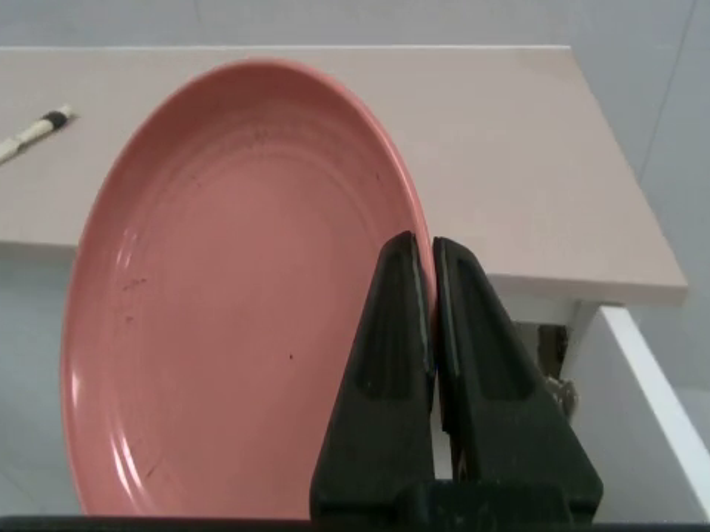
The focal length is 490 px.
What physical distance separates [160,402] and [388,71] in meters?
0.642

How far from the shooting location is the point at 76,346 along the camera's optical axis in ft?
0.665

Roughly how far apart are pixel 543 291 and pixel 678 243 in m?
0.746

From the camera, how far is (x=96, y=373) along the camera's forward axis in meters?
0.202

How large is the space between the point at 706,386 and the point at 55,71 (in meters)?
1.511

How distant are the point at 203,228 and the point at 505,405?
0.471ft

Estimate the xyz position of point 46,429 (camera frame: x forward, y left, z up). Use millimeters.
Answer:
(626, 380, -202)

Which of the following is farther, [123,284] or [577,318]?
[577,318]

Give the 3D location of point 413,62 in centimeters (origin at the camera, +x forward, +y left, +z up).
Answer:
(74.1, -9.0, 31.3)

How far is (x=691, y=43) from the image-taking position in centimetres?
71.2

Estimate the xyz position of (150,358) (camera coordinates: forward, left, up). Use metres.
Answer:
(0.197, 0.080, -0.036)

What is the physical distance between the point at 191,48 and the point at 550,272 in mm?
799

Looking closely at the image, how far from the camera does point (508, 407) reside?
78mm

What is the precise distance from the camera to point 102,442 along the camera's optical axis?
192mm

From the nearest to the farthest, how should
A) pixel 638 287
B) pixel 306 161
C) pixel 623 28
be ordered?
1. pixel 306 161
2. pixel 638 287
3. pixel 623 28

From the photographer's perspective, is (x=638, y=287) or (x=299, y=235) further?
(x=638, y=287)

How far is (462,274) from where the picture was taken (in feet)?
0.354

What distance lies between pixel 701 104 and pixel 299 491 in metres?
0.914

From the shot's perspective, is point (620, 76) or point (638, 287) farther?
point (620, 76)

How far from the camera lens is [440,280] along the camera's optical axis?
10.8 cm

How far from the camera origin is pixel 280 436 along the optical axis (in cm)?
15.6

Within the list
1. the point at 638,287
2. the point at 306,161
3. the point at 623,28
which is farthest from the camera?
the point at 623,28

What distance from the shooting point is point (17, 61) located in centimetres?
90.7
